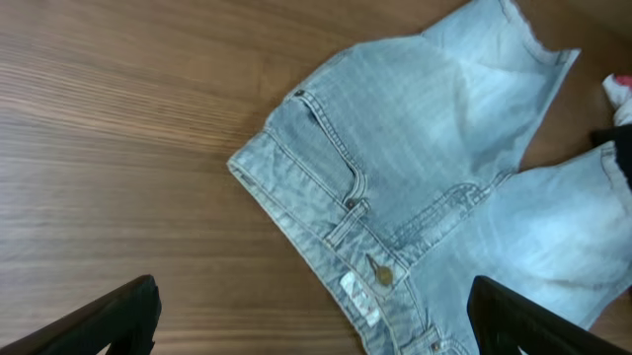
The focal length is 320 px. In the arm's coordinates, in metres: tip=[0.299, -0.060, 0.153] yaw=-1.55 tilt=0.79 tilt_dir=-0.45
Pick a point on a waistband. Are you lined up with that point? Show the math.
Waistband: at (328, 233)
Where the gripper would land, going straight down: (223, 266)
Error right in the image ≈ 0.089 m
Error up in the image ≈ 0.028 m
Image right, in the arm's axes = (cos(yaw), sin(yaw)) = (cos(-1.55), sin(-1.55)) = (0.021, -1.000)
Image up, in the arm's axes = (-sin(yaw), cos(yaw)) = (1.000, 0.021)
Move = error right × image right + error up × image up = 0.089 × (0.021, -1.000) + 0.028 × (1.000, 0.021) = (0.030, -0.088) m
New position = tip + move = (0.299, -0.060) + (0.030, -0.088) = (0.329, -0.148) m
Distance to move = √(0.030² + (-0.088)²) = 0.093 m
Lined up (within 0.02 m)? 0.093 ≥ 0.02, so no
